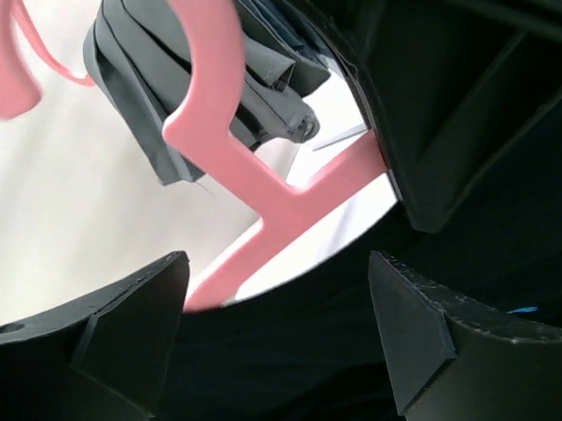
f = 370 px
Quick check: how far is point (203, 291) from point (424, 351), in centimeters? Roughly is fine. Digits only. 10
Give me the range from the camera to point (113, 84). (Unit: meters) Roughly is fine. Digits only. 0.38
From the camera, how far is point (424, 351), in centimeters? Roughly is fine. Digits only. 9
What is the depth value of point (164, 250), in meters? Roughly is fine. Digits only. 0.67
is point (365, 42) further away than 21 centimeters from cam nope
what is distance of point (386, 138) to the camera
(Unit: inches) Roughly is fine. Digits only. 5
